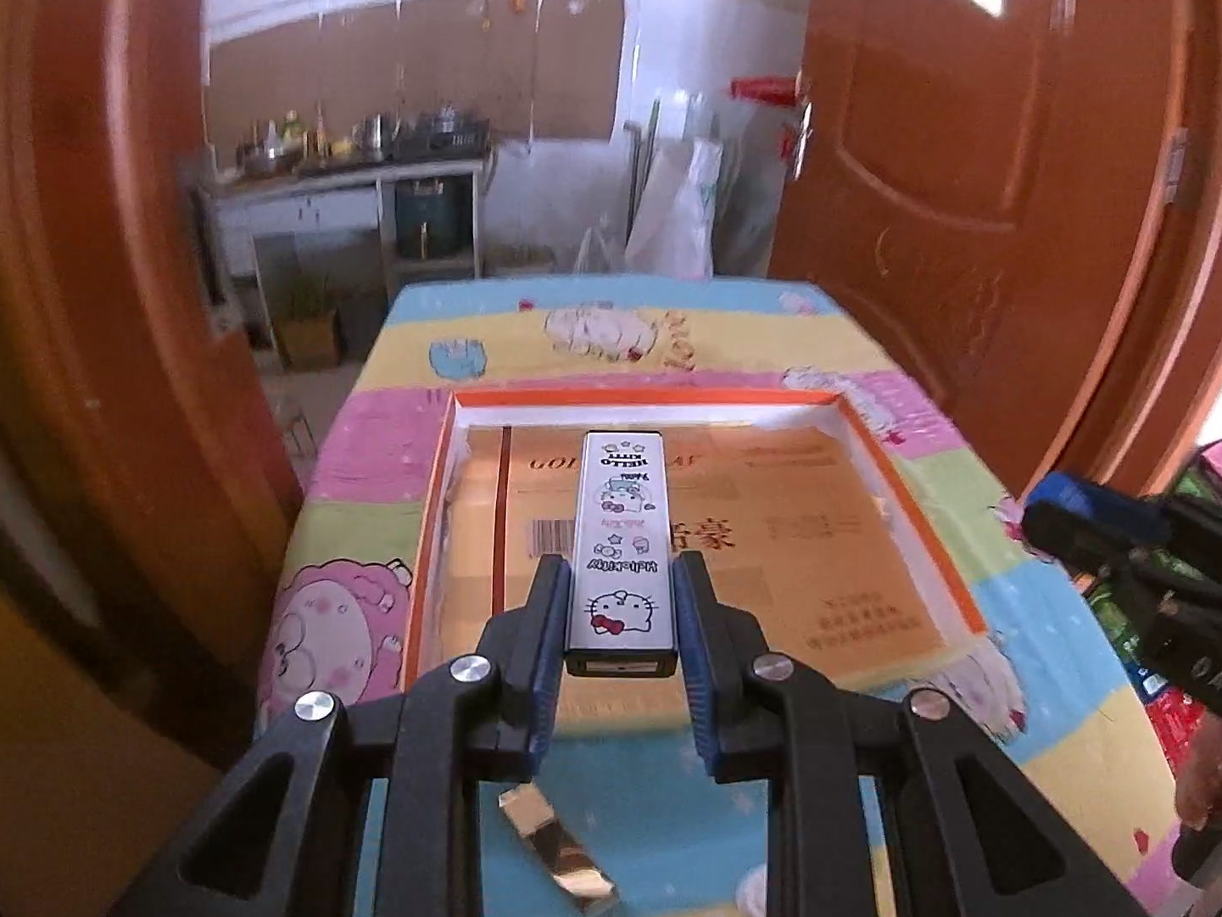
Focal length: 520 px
**Question:** For a 2 inches opening, is the slim white Hello Kitty case at pixel (622, 545) narrow enough? Write 1 for yes and 0 for no.
**Answer:** 1

**Question:** What's the depth to the shiny metallic bar at pixel (557, 851)? Answer in inches. Round it.
**Answer:** 6

**Question:** Figure out whether the orange-rimmed tray at pixel (855, 549) or the slim white Hello Kitty case at pixel (622, 545) is nearer the camera.
**Answer:** slim white Hello Kitty case

